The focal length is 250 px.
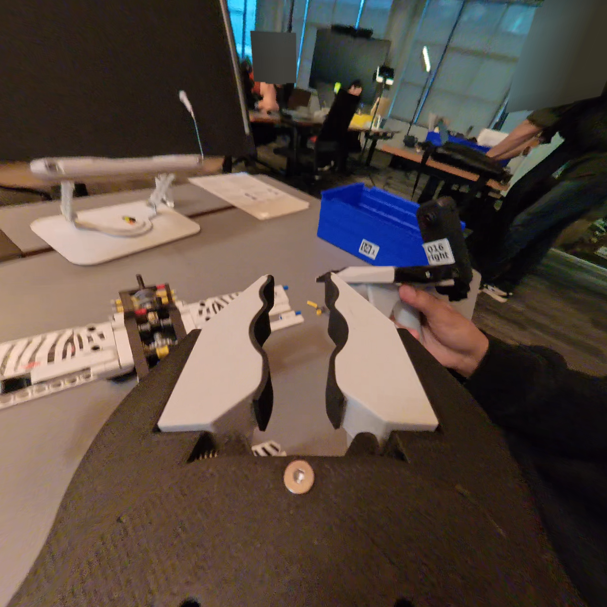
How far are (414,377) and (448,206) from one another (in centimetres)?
29.0

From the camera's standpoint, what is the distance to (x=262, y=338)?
4.01 inches

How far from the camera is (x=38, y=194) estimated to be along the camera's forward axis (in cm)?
153.6

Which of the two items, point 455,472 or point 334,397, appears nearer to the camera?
point 455,472

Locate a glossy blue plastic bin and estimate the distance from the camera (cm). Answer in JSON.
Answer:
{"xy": [371, 223], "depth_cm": 51.1}

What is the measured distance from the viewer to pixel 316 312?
1.326ft

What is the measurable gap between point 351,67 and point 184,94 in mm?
6311

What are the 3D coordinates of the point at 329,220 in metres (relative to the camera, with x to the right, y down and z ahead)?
(0.058, -0.187, 0.570)

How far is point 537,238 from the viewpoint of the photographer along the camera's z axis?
1.801 meters

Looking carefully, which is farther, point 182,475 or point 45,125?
point 45,125

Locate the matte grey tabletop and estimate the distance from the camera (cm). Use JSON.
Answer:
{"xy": [246, 249], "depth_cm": 50.6}

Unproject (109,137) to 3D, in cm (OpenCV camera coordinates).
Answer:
(-25.0, -21.4, 32.8)

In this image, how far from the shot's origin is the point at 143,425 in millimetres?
63

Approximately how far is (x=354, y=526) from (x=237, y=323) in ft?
0.230

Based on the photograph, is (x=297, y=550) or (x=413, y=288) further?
(x=413, y=288)

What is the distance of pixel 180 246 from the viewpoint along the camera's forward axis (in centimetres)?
46.8

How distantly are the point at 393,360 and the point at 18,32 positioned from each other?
469 millimetres

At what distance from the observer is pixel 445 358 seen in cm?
29.0

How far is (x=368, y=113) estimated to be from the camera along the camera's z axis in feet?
15.441
